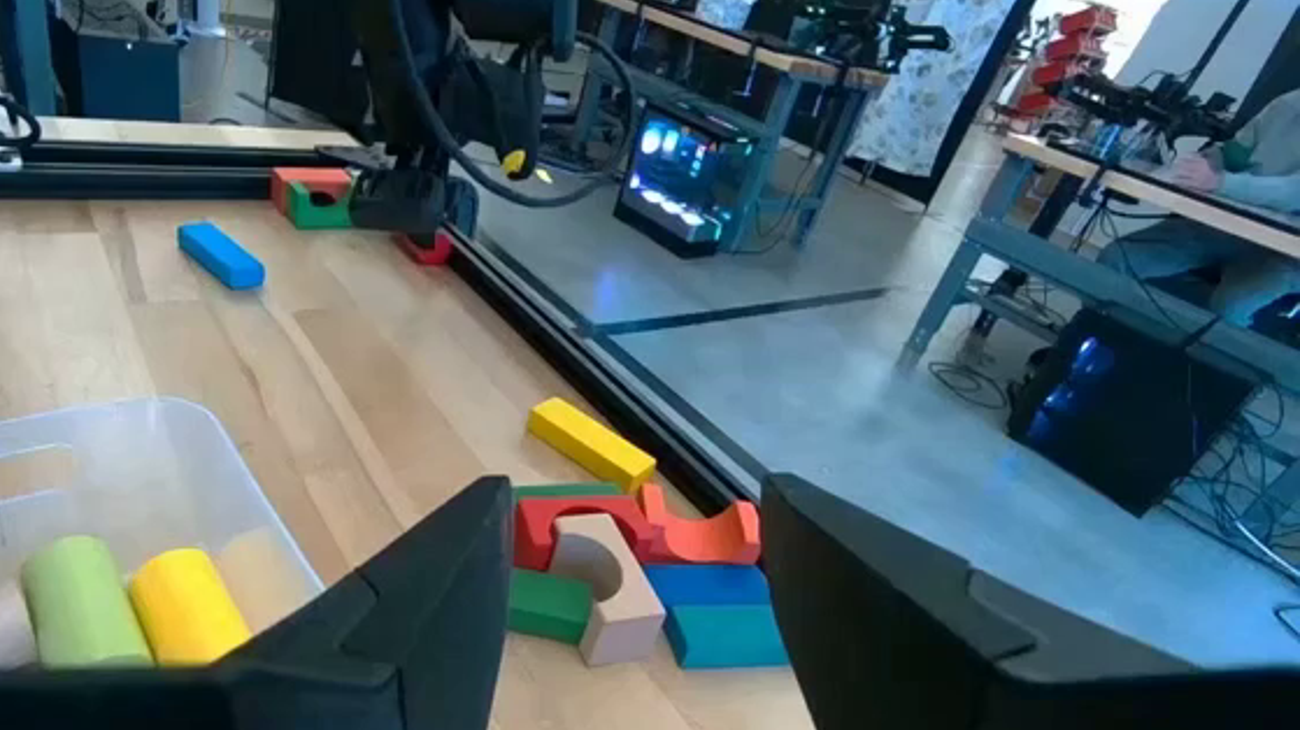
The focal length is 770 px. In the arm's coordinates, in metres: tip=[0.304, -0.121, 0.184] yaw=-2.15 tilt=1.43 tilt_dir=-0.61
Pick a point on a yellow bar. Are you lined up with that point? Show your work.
Yellow bar: at (591, 442)
Where the gripper would land if lowered vertically: below the picture
Offset right in the picture ≈ 0.045 m
Offset up in the picture ≈ 0.278 m
Picture right, in the arm's axes = (cos(yaw), sin(yaw)) = (cos(-2.15), sin(-2.15)) = (-0.547, -0.837)
Picture up, in the arm's axes = (-sin(yaw), cos(yaw)) = (0.837, -0.547)
Move = offset right · picture right + offset up · picture up = 0.045 · (-0.547, -0.837) + 0.278 · (0.837, -0.547) = (0.208, -0.190) m
New position = tip + move = (0.304, -0.121) + (0.208, -0.190) = (0.512, -0.311) m
Length of the move = √(0.208² + (-0.190)²) = 0.282 m
Lined up (within 0.02 m)? 0.282 ≥ 0.02, so no
